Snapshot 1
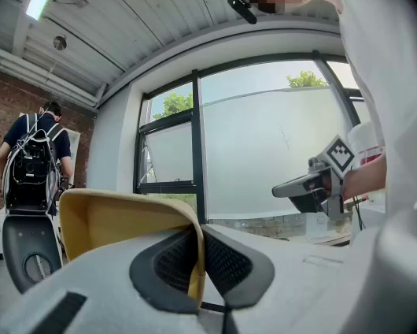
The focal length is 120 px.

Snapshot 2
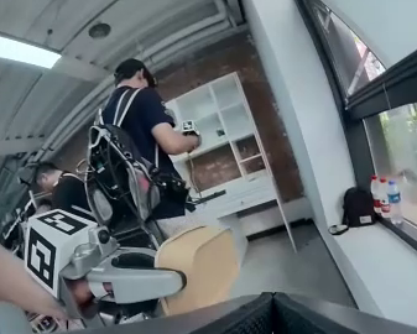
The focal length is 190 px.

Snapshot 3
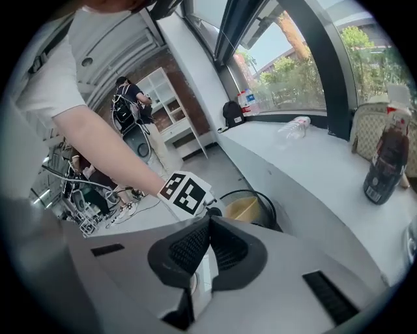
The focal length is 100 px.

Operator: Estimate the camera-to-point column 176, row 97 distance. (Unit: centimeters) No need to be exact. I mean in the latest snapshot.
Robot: 149 centimetres.
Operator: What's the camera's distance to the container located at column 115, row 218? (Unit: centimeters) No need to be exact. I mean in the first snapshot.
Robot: 11 centimetres.
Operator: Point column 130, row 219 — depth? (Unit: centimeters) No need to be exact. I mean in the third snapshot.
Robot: 105 centimetres.
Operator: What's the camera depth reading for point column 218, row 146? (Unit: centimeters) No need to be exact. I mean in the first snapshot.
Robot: 122 centimetres.
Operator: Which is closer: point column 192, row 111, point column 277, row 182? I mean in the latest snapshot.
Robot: Point column 277, row 182.
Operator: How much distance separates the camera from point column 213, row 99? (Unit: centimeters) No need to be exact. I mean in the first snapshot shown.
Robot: 130 centimetres.
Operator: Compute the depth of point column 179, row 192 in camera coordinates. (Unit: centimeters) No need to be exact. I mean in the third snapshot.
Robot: 16 centimetres.
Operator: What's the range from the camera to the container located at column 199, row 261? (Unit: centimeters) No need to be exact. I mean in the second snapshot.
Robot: 22 centimetres.
